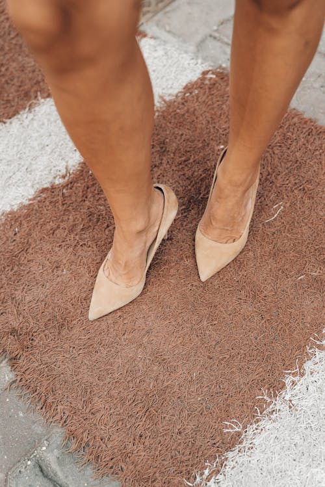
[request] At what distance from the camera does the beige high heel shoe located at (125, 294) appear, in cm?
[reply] approx. 103.3 centimeters
